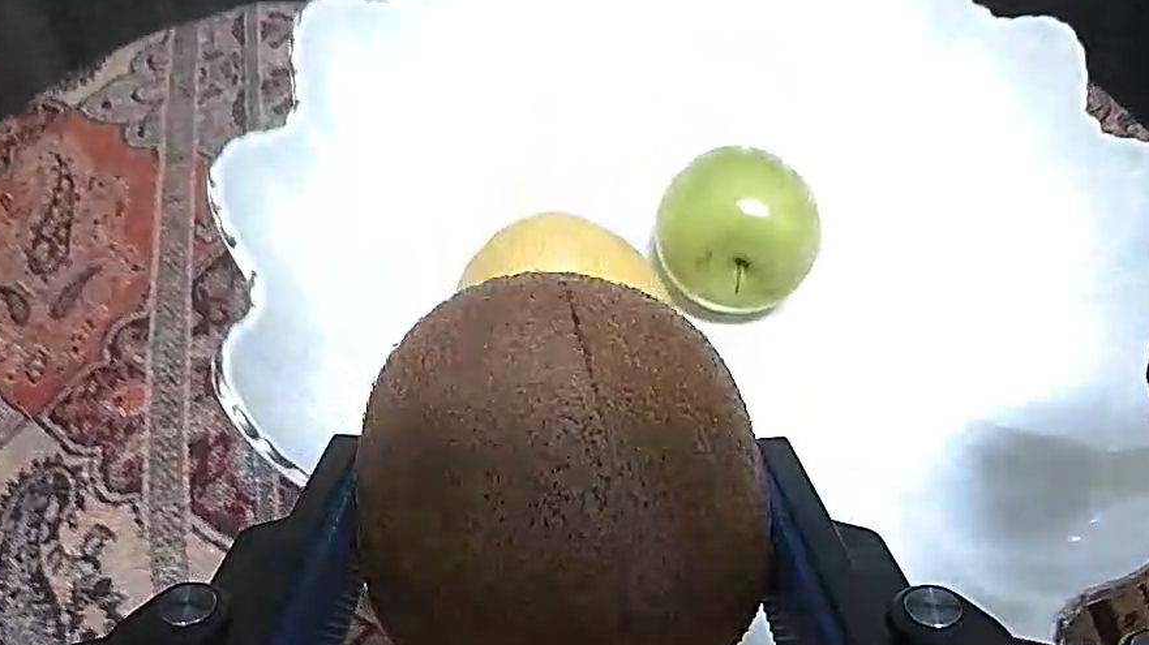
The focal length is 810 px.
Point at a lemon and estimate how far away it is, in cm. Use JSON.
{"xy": [553, 248], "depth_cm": 19.5}
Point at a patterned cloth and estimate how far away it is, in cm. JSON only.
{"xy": [47, 274], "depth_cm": 25.3}
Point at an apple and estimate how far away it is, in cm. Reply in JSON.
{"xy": [738, 228], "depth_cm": 21.7}
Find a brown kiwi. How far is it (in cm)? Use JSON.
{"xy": [561, 490], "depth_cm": 8.6}
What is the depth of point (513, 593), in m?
0.083
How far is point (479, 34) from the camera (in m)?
0.265
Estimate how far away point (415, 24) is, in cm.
25.3
